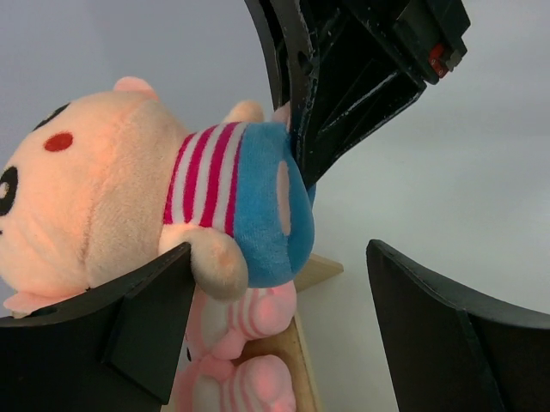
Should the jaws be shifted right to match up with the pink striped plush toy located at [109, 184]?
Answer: no
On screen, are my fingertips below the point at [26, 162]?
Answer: yes
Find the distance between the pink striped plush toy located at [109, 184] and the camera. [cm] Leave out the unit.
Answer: 13.8
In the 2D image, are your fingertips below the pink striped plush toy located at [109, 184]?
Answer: yes
